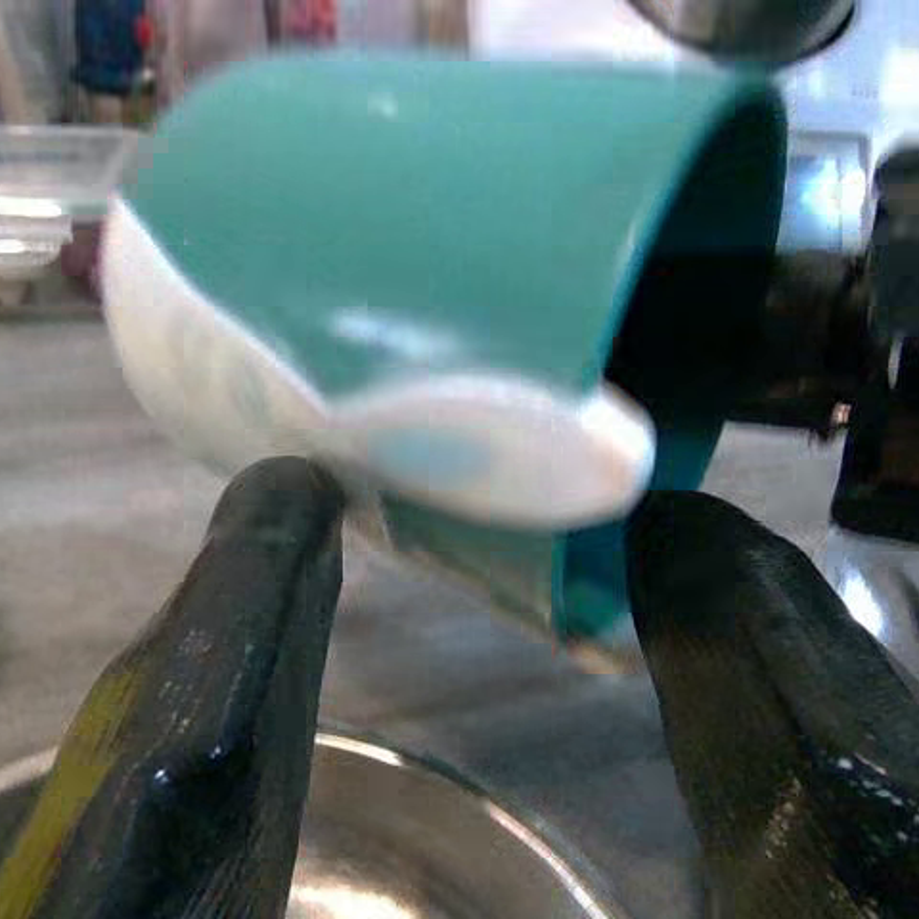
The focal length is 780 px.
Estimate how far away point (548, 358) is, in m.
0.076
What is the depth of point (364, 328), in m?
0.090
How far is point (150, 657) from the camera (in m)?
0.063
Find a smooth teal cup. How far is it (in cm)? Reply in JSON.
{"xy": [439, 278], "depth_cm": 8.5}
